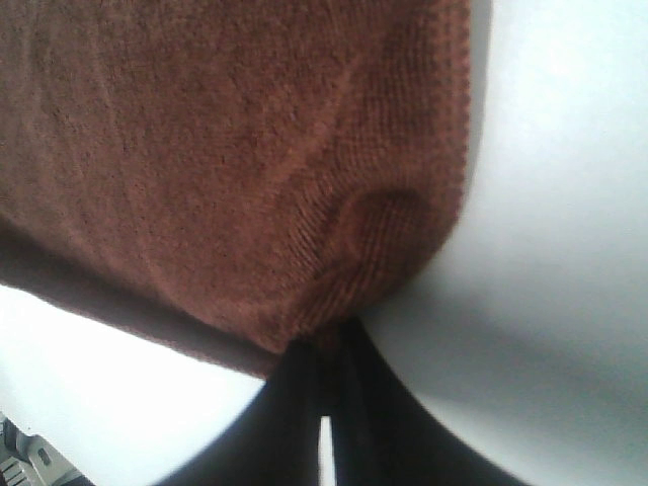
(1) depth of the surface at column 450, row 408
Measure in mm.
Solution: 100 millimetres
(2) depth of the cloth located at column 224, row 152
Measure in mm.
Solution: 120 millimetres
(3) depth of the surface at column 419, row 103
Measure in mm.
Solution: 84 millimetres
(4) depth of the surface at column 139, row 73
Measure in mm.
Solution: 128 millimetres
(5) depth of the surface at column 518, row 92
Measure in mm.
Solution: 74 millimetres
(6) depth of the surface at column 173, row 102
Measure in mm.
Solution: 124 millimetres
